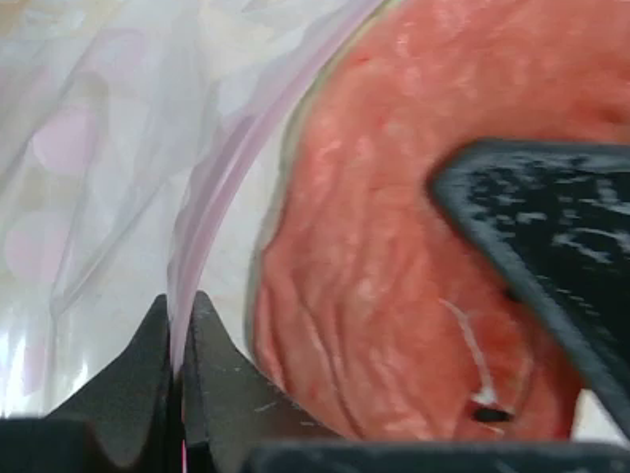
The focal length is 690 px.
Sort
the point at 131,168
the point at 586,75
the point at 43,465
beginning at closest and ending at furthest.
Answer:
the point at 43,465
the point at 586,75
the point at 131,168

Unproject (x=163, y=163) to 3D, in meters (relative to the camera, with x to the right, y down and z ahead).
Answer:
(-0.083, -0.040, 0.365)

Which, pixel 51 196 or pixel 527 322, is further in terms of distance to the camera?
pixel 51 196

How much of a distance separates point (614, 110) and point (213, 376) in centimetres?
7.2

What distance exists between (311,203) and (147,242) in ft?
0.81

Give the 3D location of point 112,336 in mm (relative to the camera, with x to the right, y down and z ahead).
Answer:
(-104, 52, 341)

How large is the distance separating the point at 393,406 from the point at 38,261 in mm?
264

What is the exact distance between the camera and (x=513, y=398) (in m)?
0.12

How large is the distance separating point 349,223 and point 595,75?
4.4 cm

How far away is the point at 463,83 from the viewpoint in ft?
0.39

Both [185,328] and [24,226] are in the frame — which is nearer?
[185,328]

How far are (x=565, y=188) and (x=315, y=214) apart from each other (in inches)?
1.56

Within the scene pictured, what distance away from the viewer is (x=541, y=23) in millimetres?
113

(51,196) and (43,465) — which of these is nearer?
(43,465)

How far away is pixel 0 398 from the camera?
321 millimetres

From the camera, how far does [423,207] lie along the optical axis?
122 millimetres

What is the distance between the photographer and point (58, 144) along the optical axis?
351 mm

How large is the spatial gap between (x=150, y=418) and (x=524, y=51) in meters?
0.08

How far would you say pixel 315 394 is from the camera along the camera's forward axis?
0.418 feet

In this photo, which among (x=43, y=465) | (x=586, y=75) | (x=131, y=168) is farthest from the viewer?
(x=131, y=168)

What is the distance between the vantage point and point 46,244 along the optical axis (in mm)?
340

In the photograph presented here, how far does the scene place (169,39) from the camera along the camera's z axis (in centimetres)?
37.8

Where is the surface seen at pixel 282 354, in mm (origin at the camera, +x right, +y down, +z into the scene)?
(-6, 22, 129)
